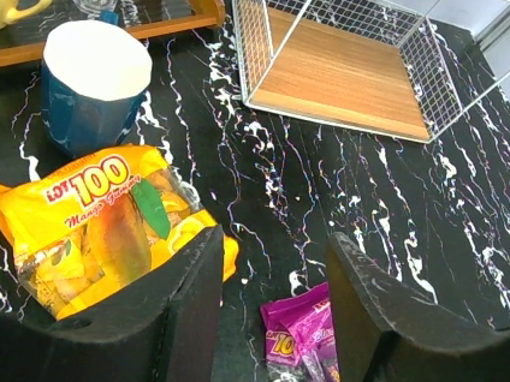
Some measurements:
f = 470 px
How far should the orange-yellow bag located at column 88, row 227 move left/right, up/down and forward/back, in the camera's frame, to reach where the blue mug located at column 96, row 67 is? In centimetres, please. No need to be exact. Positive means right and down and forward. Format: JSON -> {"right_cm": 1, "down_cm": -13, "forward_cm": 0}
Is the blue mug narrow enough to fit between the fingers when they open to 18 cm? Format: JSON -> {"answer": true}
